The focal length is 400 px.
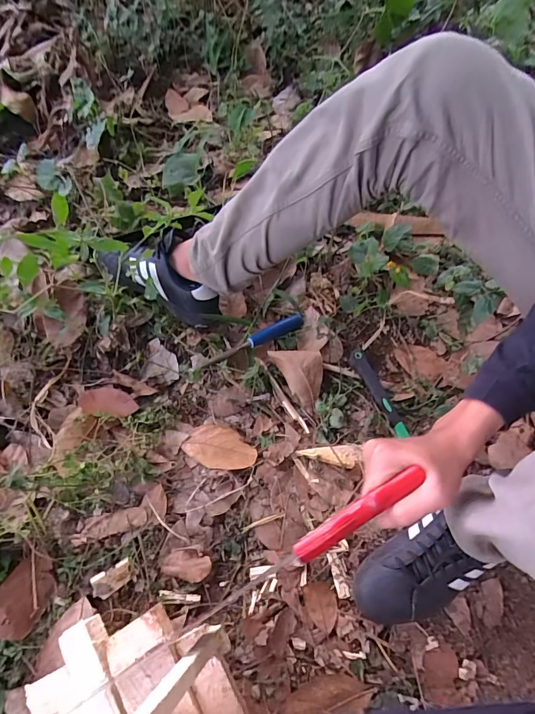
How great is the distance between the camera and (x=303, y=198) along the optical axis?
523mm

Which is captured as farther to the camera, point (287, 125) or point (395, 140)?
point (287, 125)

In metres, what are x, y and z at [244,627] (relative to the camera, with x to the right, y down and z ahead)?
(-0.032, 0.364, 0.511)

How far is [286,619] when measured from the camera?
512 millimetres

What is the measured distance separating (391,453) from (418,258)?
0.51 metres

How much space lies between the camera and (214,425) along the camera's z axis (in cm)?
64.0

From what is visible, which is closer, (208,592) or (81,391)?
(208,592)

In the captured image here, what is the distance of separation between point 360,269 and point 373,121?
12.94 inches

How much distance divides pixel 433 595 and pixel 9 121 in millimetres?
1441

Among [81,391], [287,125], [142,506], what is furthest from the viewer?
[287,125]

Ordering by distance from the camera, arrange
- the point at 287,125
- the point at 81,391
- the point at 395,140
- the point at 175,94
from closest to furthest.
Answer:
the point at 395,140 < the point at 81,391 < the point at 287,125 < the point at 175,94

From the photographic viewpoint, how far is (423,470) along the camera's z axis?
35.3 centimetres

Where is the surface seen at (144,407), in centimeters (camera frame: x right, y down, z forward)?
(-20.9, 8.7, 66.2)

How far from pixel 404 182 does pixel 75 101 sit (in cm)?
89.2

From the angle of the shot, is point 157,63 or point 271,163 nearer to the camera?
point 271,163

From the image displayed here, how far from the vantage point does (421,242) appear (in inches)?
32.44

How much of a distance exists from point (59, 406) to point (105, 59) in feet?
3.38

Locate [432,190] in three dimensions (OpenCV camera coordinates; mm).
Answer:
(176, -177, 446)

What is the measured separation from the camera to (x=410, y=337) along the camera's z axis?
2.426 feet

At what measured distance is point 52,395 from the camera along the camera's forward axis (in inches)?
26.43

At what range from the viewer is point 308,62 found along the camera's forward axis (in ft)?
3.23

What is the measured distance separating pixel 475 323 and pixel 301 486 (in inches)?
16.63

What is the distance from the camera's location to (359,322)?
744 mm
